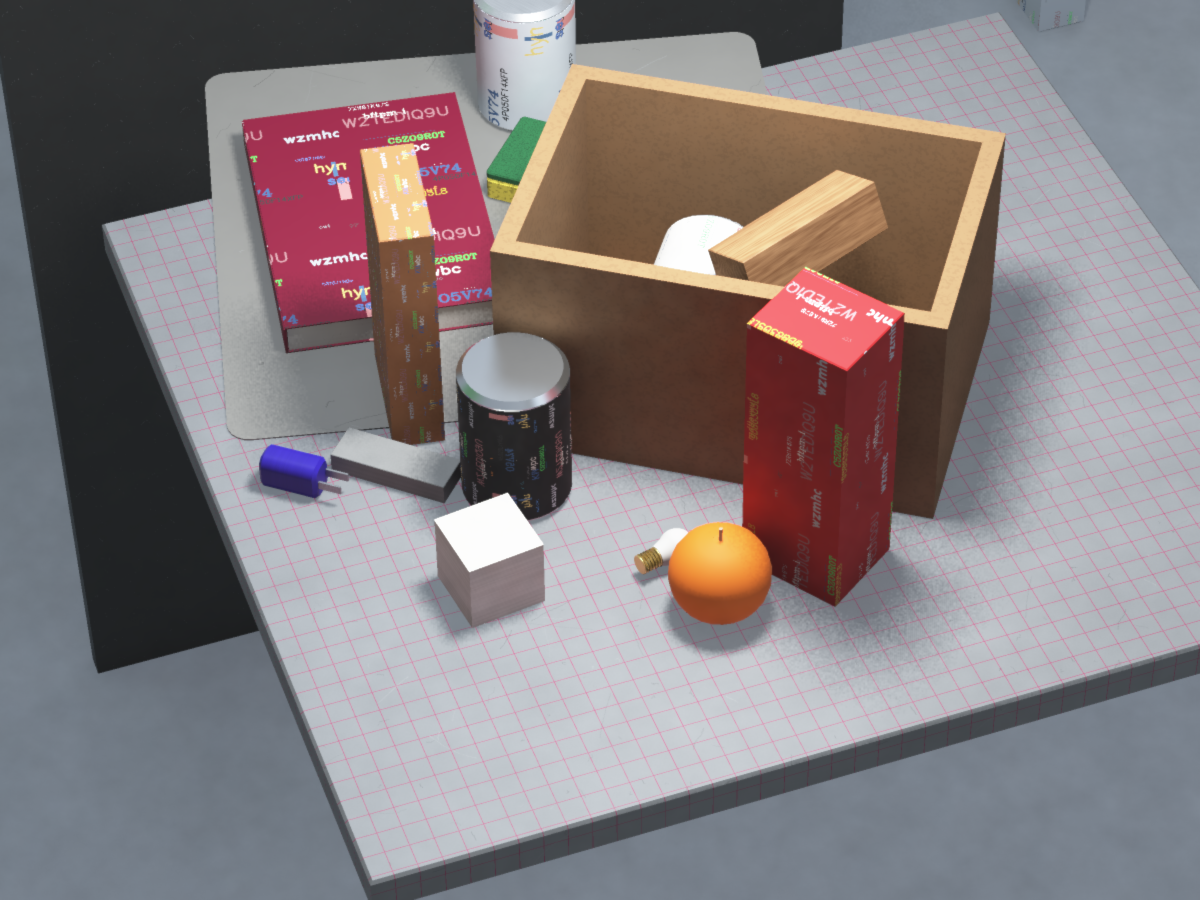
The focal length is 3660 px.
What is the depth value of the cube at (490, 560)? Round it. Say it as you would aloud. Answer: Eight feet.
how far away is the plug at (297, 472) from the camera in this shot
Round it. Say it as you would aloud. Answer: Eight feet.
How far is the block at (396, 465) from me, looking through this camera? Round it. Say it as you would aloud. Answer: Eight feet.
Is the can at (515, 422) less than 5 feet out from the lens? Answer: Nope.
